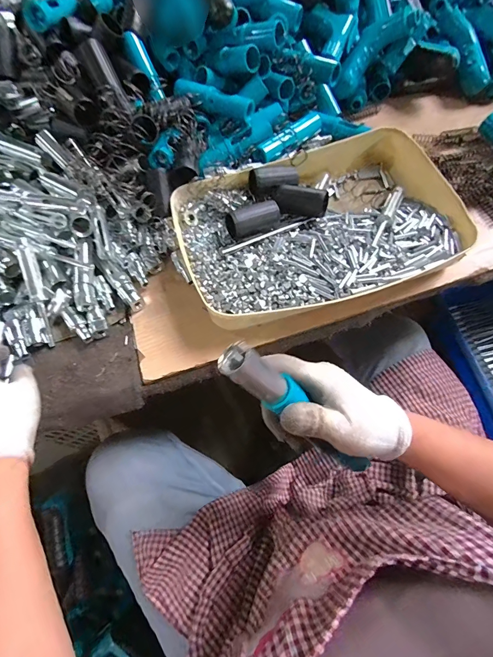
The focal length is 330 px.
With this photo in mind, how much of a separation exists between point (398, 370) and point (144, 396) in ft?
1.220

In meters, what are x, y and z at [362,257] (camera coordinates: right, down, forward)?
(0.134, -0.082, 0.378)

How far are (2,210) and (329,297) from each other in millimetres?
423

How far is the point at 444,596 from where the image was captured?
7.91 inches

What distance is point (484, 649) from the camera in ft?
0.568

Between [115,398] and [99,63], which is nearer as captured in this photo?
[115,398]

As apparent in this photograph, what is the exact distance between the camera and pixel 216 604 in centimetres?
36.9

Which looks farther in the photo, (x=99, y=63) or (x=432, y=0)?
(x=432, y=0)

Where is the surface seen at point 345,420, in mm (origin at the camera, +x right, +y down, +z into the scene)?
(76, 71, 253)

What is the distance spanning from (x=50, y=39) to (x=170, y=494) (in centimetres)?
63.9

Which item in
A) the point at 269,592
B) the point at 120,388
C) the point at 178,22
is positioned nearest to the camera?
the point at 269,592

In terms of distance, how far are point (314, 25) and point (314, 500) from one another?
0.713 meters

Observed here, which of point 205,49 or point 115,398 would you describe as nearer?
point 115,398

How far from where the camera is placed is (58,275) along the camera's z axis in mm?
408

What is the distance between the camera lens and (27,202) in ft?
1.308

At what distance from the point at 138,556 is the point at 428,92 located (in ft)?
2.750

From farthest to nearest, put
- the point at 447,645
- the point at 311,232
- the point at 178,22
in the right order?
the point at 178,22
the point at 311,232
the point at 447,645

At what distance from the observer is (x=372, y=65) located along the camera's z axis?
0.529 metres

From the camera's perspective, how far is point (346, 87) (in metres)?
0.522

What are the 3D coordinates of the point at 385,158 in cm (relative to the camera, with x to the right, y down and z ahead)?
(20.1, -24.6, 47.2)

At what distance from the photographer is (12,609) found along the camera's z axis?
0.795 feet

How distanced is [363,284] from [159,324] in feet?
0.805

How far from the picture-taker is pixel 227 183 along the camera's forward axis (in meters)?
0.447
